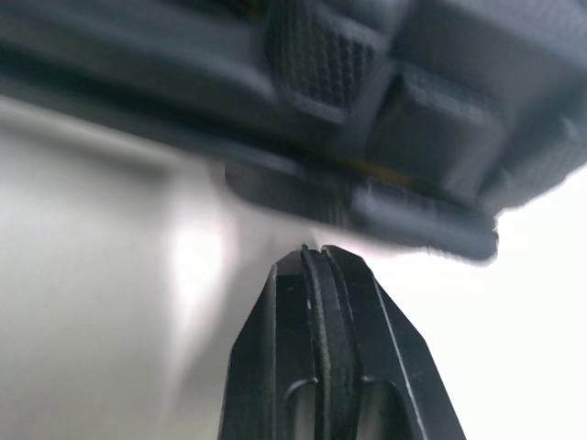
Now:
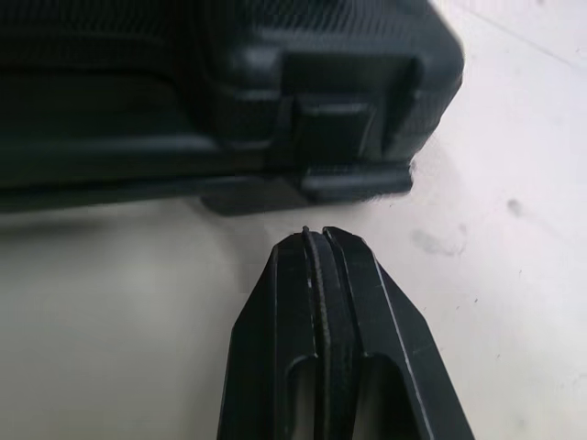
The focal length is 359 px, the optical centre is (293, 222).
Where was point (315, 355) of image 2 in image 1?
on the gripper
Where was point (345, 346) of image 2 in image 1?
on the gripper
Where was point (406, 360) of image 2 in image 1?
on the gripper
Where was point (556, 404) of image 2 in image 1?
out of view
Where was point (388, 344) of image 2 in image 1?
on the gripper
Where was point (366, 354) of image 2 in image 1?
on the gripper
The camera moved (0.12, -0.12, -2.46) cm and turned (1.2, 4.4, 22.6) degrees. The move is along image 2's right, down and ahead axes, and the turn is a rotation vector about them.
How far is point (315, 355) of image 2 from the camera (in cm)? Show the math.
Match in image 1: it moves with the camera, so can't triangulate
Depth by eye ≈ 5.7 cm
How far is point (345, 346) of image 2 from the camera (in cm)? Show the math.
Match in image 1: it moves with the camera, so can't triangulate
Depth by eye ≈ 5.8 cm
